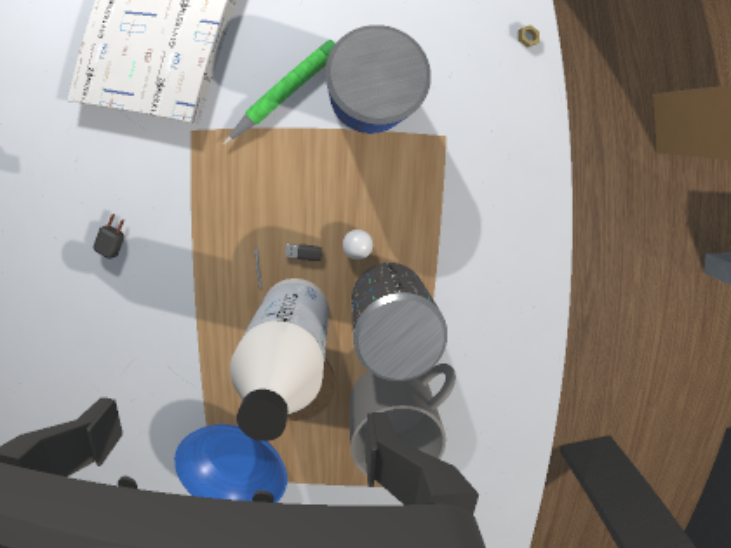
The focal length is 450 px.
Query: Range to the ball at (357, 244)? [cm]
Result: 40.1 centimetres
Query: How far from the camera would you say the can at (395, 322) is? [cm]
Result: 33.4 centimetres
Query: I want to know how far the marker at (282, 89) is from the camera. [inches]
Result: 14.7 inches
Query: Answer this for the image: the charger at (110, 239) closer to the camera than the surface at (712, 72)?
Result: Yes
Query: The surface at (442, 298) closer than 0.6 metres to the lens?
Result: Yes
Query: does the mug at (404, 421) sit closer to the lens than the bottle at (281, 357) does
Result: No
